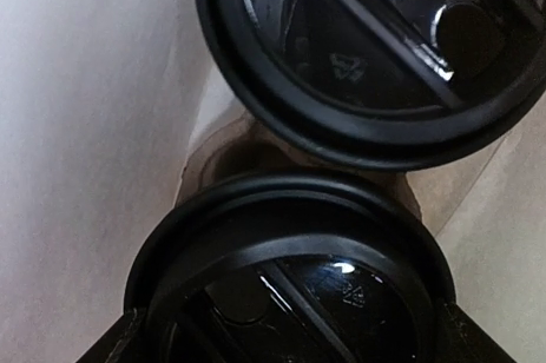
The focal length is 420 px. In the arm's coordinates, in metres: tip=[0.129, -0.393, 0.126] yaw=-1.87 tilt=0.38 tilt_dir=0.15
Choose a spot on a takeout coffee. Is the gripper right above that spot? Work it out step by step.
Takeout coffee: at (295, 301)
Going straight down, the gripper lands at: (289, 330)
Gap right in the picture: about 0.004 m
Gap up in the picture: about 0.016 m
Picture right, in the arm's axes = (cos(yaw), sin(yaw)) = (cos(-1.87), sin(-1.87)) = (-0.295, -0.956)
Picture up, in the arm's axes = (-sin(yaw), cos(yaw)) = (0.956, -0.295)
Move = gap right * picture right + gap up * picture up = 0.004 * (-0.295, -0.956) + 0.016 * (0.956, -0.295) = (0.014, -0.009) m
Target = tip + move = (0.129, -0.393) + (0.014, -0.009) = (0.143, -0.402) m
Distance to move = sqrt(0.014^2 + (-0.009)^2) = 0.017 m
Lined up (within 0.02 m)? 0.017 < 0.02, so yes
